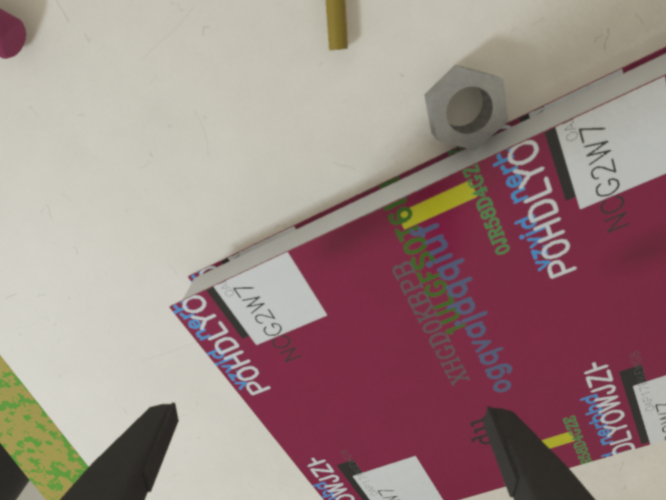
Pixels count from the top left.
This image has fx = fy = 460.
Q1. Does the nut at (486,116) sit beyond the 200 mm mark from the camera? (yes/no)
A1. No

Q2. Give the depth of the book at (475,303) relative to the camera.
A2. 139 mm

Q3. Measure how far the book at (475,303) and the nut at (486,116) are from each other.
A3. 54 mm

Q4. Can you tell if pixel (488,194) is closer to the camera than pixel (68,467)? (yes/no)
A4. Yes

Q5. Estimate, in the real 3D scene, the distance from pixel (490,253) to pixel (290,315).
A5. 62 mm

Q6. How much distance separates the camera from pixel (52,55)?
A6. 129 mm

